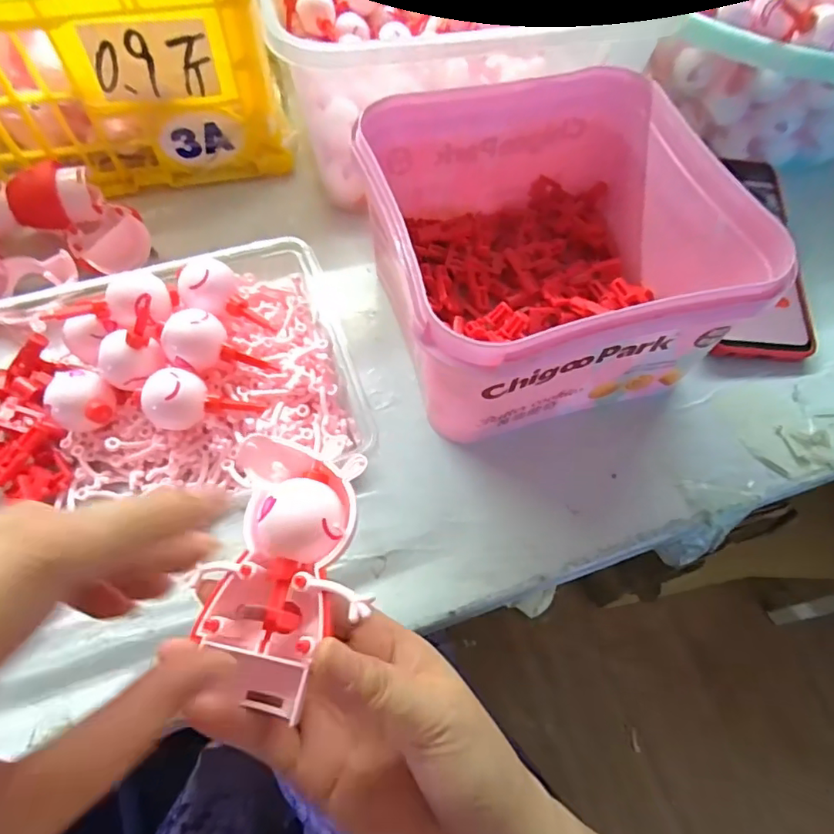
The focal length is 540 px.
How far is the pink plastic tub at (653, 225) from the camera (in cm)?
33.4
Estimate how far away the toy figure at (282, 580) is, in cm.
21.4
